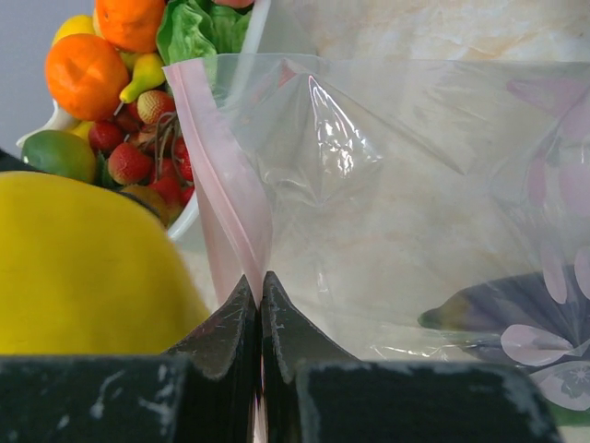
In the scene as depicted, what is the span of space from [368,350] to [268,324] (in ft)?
1.000

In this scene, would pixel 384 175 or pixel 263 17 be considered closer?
pixel 263 17

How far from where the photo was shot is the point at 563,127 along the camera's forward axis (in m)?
0.346

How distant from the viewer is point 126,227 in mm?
115

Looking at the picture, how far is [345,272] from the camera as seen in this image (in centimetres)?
40.5

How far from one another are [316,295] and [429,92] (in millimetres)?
235

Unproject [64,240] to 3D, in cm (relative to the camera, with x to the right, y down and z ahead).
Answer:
(-5.9, 0.5, 9.9)

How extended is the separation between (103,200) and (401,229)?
319mm

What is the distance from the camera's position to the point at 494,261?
13.76 inches

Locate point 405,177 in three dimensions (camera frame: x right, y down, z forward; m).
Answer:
(0.108, -0.043, 0.400)

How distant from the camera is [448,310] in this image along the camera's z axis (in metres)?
0.356

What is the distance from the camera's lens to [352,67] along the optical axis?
1.417 feet

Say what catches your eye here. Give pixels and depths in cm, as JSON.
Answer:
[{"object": "zip-top bag", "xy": [433, 185], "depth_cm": 38.9}, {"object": "yellow mango", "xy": [37, 263], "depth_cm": 9.2}, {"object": "eggplant", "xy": [516, 305], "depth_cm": 32.5}]

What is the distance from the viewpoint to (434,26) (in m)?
0.427

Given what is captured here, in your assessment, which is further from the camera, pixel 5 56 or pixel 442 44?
pixel 5 56

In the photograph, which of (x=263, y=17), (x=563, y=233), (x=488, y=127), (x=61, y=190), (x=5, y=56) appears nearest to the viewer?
(x=61, y=190)

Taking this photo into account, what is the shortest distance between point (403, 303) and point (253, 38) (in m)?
0.274

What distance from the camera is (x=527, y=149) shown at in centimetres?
36.0
